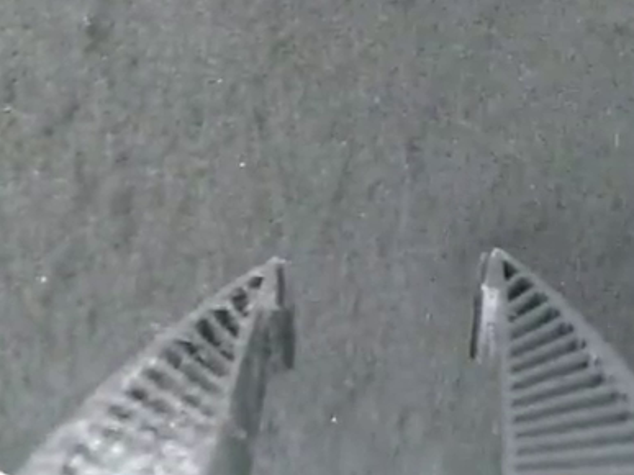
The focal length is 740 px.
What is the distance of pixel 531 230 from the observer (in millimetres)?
174

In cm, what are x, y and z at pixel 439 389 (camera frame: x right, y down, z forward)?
(2.8, 3.4, 17.1)

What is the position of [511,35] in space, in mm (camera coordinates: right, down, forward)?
(50, -52, 184)

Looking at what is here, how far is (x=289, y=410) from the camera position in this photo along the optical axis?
0.177 m

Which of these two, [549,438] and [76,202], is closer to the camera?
[549,438]

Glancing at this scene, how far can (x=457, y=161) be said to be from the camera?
0.181 metres

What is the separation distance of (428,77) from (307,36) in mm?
35

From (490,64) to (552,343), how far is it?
0.312 feet

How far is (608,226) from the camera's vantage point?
6.71 inches

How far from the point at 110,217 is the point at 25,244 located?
24 millimetres

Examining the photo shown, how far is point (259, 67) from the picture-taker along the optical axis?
0.197 meters

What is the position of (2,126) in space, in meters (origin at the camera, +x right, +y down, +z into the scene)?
(-0.086, -0.030, 0.208)

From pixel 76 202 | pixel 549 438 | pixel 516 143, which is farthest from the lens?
pixel 76 202

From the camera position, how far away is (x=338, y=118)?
18.9 centimetres

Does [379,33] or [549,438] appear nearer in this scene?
[549,438]

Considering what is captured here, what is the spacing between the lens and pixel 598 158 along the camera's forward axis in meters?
0.174

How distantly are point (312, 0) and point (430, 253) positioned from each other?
76mm

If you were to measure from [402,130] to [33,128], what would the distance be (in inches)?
3.96

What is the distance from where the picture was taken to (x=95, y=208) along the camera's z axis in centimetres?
19.8

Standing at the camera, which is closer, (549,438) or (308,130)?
(549,438)

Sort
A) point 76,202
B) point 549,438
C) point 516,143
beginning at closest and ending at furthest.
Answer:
point 549,438
point 516,143
point 76,202

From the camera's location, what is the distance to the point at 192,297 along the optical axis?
0.615ft

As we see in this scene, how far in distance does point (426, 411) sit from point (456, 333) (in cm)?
1.9
